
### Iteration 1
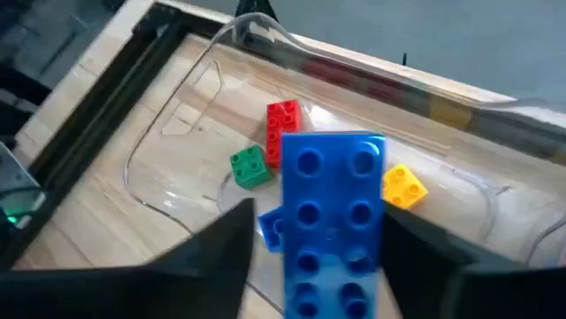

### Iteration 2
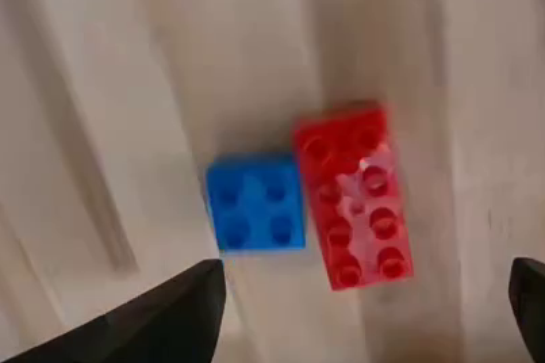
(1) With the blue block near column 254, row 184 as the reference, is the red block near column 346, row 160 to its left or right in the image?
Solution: right
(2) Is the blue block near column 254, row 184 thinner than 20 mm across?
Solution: no
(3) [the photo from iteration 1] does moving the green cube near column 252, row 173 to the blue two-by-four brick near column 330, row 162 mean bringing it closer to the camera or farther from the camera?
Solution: closer
